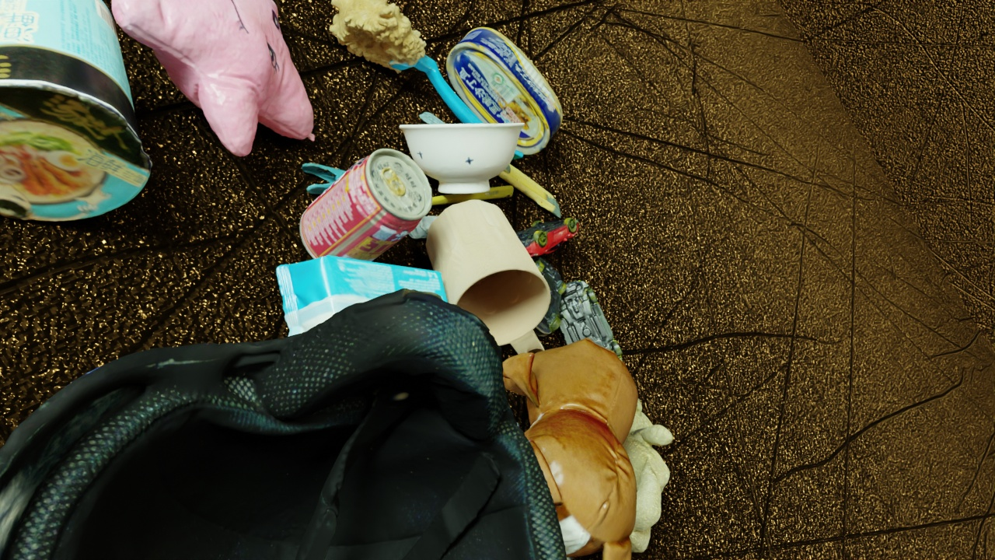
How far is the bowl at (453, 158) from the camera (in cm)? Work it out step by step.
Edge pixels: (399, 126), (522, 125)
Physical size ≈ 11.8 cm
Size in the image = √((522 - 399)² + (126 - 125)²) = 123 px
Focal length ≈ 710 px
Distance from the camera = focal length × physical size / size in the image = 710 × 11.8 / 123 = 68.1 cm
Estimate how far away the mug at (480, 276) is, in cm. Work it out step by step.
Edge pixels: (449, 205), (540, 349)
Physical size ≈ 14.9 cm
Size in the image = √((540 - 449)² + (349 - 205)²) = 170 px
Distance from the camera = focal length × physical size / size in the image = 710 × 14.9 / 170 = 62.2 cm
